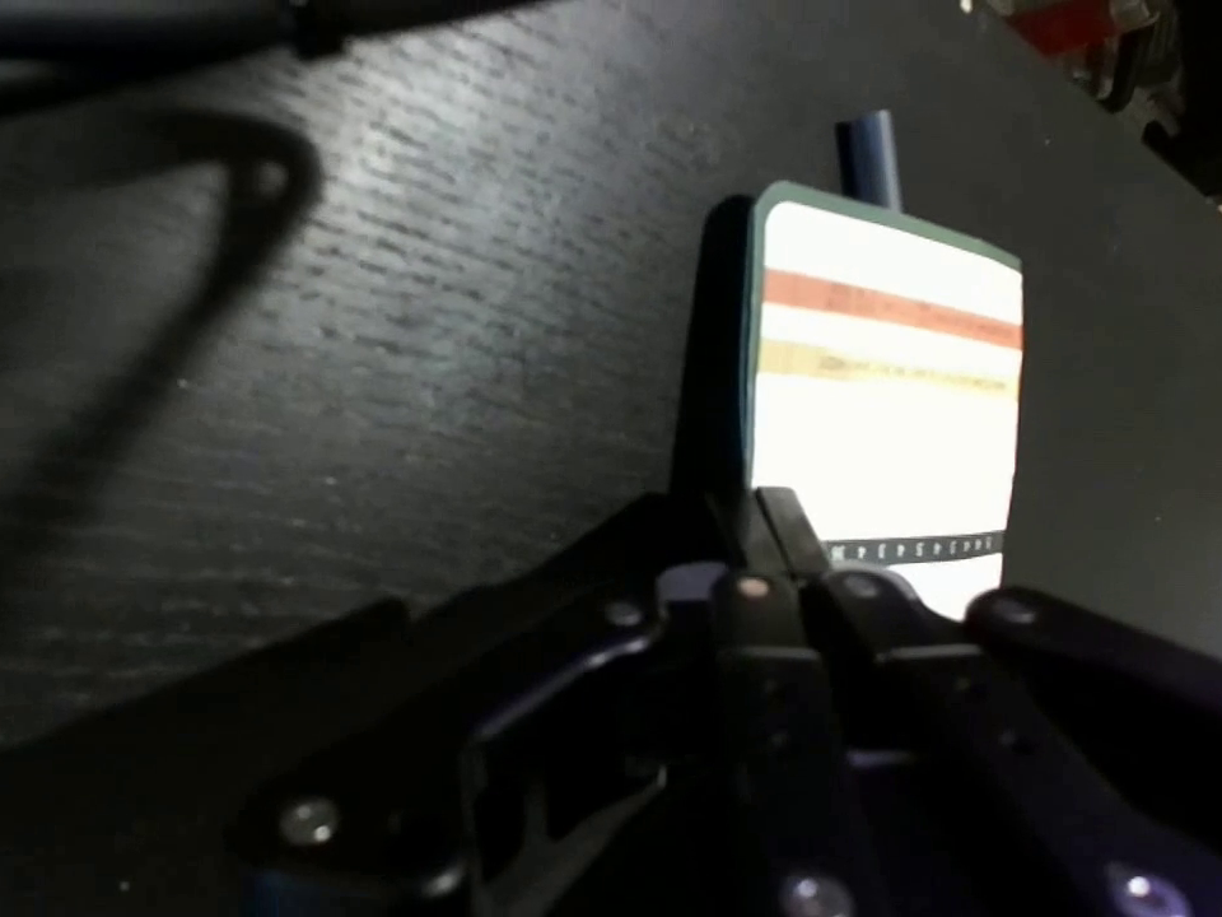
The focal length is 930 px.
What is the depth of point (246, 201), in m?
0.128
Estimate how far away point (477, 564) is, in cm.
15.6
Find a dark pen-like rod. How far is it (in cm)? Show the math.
Pixel: (876, 161)
Edge pixels: (861, 114), (872, 204)
Apparent size = √((872 − 861)² + (204 − 114)²) = 91 px
True size ≈ 1.8 cm
Depth = focal length × true size ÷ apparent size = 930 × 1.8 ÷ 91 = 18.4 cm
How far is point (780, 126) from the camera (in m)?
0.184
